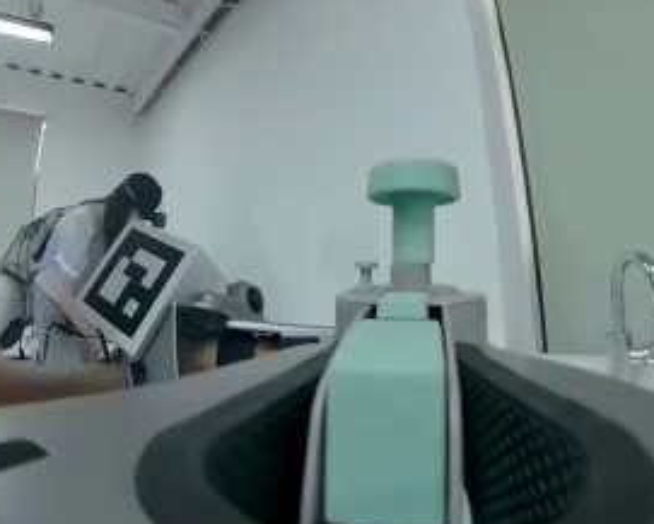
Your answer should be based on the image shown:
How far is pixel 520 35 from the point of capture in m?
0.816

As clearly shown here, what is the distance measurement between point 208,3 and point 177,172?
1.244 metres

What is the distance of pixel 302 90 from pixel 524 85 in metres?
0.887

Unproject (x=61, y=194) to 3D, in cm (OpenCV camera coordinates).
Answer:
(-275.0, -54.4, 344.2)

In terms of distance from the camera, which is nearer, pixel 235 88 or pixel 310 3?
pixel 310 3

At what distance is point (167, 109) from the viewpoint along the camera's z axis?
3.060m

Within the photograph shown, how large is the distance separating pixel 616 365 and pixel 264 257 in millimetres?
1362

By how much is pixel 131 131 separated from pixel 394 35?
12.299 ft

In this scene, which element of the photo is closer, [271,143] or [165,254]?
[165,254]

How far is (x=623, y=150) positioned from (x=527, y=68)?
14.36 inches

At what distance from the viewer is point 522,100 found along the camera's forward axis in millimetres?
846

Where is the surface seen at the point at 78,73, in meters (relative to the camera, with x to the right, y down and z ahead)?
(-2.643, -1.734, 3.160)

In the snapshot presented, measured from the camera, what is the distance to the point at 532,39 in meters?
0.790

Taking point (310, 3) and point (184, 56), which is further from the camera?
point (184, 56)

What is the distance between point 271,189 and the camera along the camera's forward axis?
5.165 ft

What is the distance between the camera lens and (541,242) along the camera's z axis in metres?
0.860

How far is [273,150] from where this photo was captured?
156.3cm

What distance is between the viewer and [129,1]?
2014 mm

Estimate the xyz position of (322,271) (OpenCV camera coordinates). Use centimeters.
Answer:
(-1.7, 3.5, 131.8)

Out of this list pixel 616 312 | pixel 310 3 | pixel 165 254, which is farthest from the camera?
pixel 310 3

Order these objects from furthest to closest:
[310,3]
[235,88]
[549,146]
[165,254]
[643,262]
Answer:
[235,88], [310,3], [549,146], [643,262], [165,254]

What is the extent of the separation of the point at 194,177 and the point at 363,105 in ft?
5.274

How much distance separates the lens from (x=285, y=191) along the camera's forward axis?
148.3 centimetres
